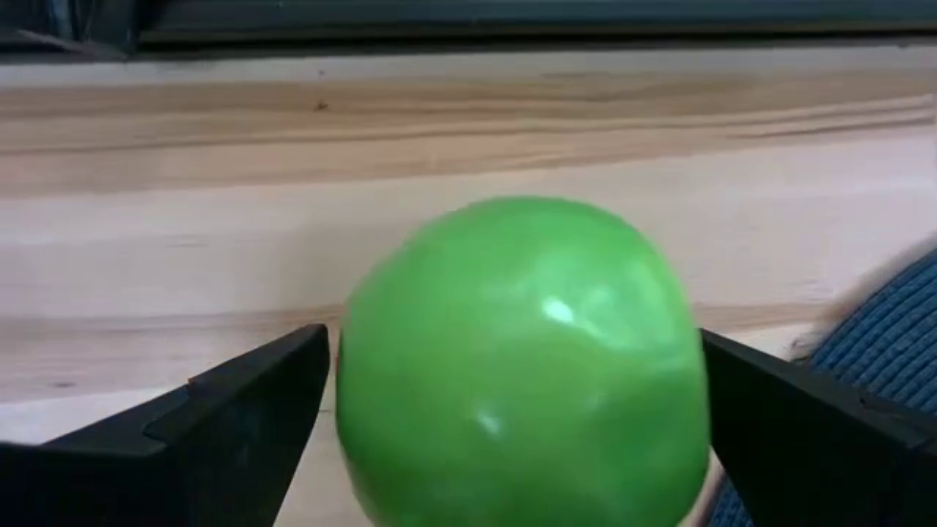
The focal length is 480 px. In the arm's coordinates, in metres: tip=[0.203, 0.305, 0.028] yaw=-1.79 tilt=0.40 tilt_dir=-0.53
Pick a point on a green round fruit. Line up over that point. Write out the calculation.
Green round fruit: pixel (520, 368)
Going straight down, the gripper lands at: (515, 349)
Offset right in the image ~ -0.007 m
Offset up in the image ~ 0.003 m
Image right, in the arm's axes = (cos(yaw), sin(yaw)) = (cos(-1.79), sin(-1.79)) = (-0.217, -0.976)
Image up, in the arm's axes = (-sin(yaw), cos(yaw)) = (0.976, -0.217)
Move = offset right * image right + offset up * image up = -0.007 * (-0.217, -0.976) + 0.003 * (0.976, -0.217) = (0.004, 0.006) m
Target = tip + move = (0.203, 0.305) + (0.004, 0.006) = (0.207, 0.311) m
Length of the move = sqrt(0.004**2 + 0.006**2) = 0.007 m
Lined up already (within 0.02 m)? 0.007 < 0.02, so yes
